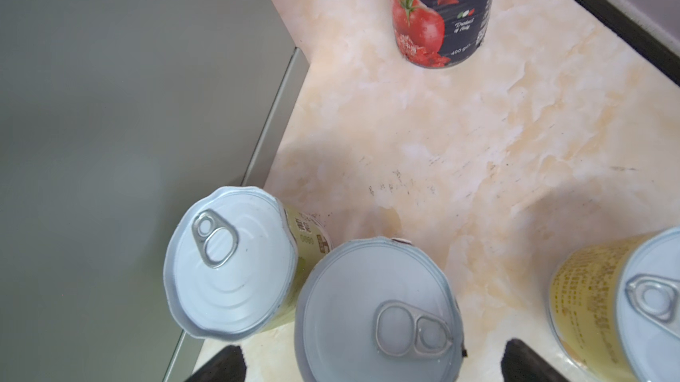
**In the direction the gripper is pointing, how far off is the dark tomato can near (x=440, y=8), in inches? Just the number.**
5.3

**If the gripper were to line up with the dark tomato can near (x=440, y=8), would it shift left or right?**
right

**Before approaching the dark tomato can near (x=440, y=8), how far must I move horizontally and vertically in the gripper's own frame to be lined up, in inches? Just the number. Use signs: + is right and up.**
(1.7, 4.4)

